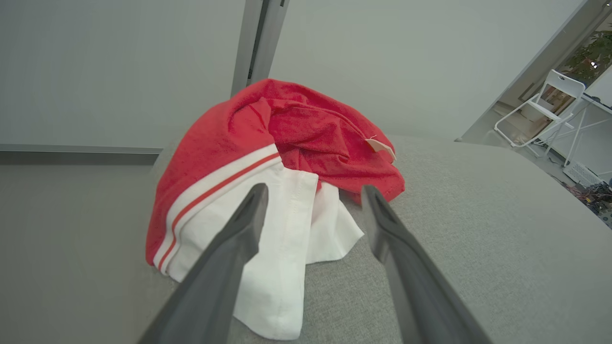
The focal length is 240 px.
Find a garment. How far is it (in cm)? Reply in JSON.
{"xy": [281, 137], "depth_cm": 22.8}
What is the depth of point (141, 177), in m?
0.592
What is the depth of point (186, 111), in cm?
54.9
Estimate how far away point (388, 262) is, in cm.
7.8
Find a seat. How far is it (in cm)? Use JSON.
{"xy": [555, 79], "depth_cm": 191.0}
